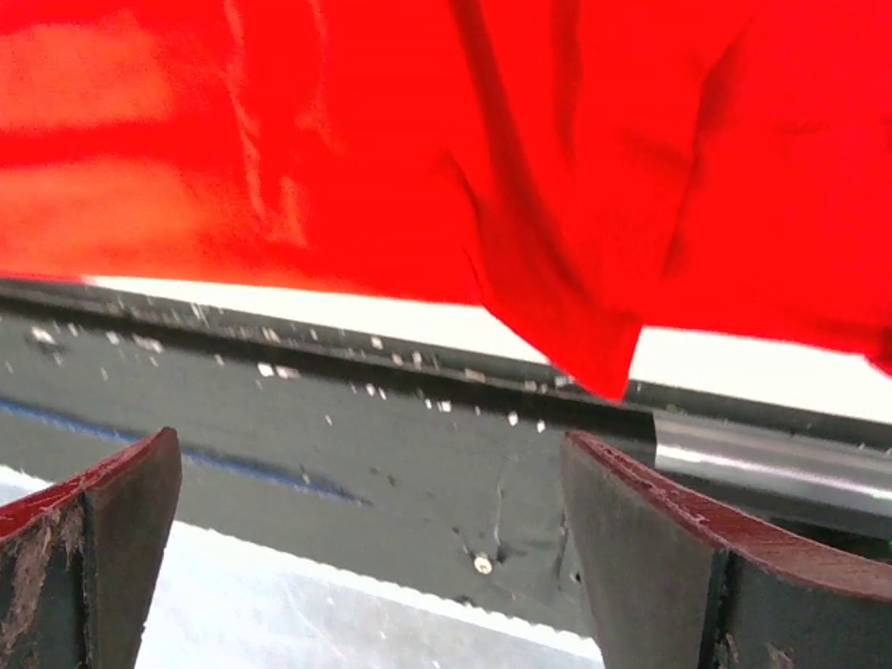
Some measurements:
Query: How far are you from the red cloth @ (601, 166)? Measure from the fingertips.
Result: 97 millimeters
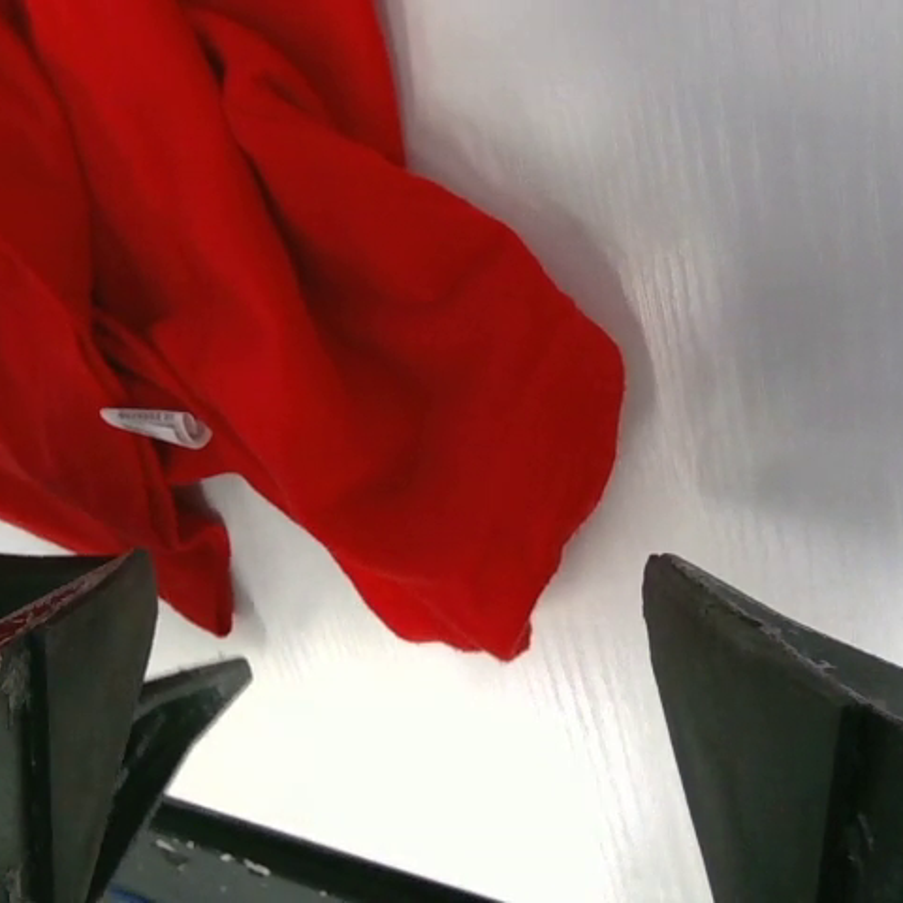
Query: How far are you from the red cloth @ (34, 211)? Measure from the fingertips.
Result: 131 millimeters
